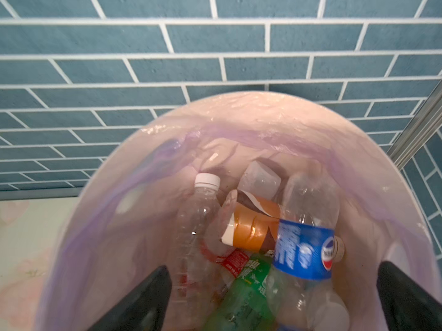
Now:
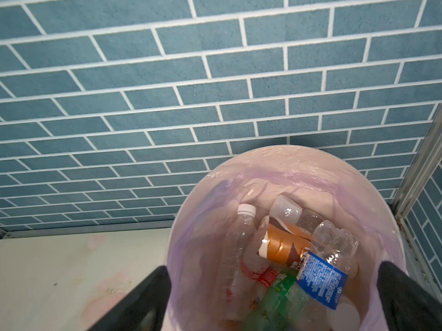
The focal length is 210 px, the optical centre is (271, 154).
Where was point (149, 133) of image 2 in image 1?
[57, 63]
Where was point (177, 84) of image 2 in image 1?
out of view
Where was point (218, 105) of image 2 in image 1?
[163, 24]
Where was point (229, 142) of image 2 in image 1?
[185, 87]
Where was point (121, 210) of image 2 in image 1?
[45, 172]
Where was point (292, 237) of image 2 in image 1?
[267, 220]
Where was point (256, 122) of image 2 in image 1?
[223, 58]
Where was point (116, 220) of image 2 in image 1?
[42, 184]
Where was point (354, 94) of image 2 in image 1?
[360, 27]
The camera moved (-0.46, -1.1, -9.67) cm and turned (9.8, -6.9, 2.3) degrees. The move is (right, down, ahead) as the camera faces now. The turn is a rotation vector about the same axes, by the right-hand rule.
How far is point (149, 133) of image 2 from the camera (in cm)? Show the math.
Match in image 1: (57, 63)
Lens distortion: small, but non-square pixels can throw off triangulation
Depth by eye ≈ 42.2 cm
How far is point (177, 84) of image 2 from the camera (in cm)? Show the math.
Match in image 1: out of view, so can't triangulate
Depth by eye ≈ 35.7 cm
